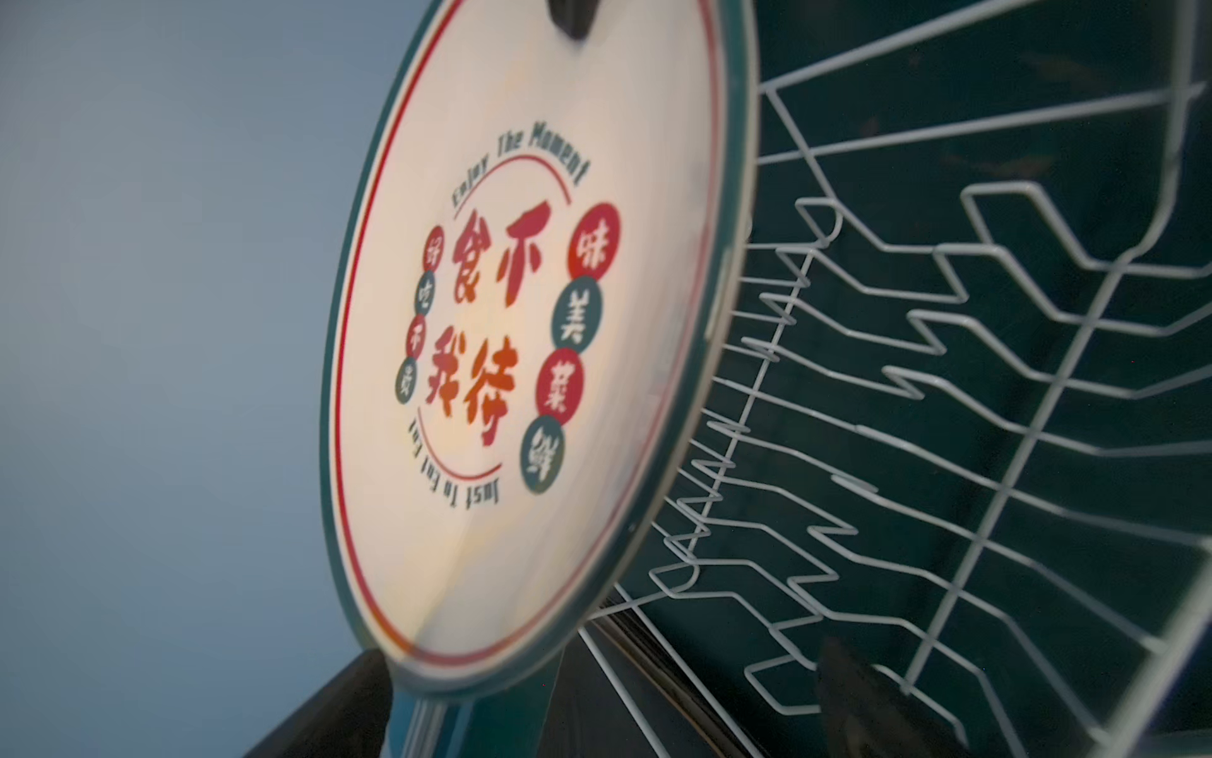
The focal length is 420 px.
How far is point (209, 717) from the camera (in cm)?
43.3
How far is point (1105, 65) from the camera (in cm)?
21.0
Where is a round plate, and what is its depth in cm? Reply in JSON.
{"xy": [540, 256], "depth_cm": 11.5}
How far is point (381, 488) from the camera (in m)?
0.156
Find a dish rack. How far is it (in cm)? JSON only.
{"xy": [940, 493], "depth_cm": 22.5}
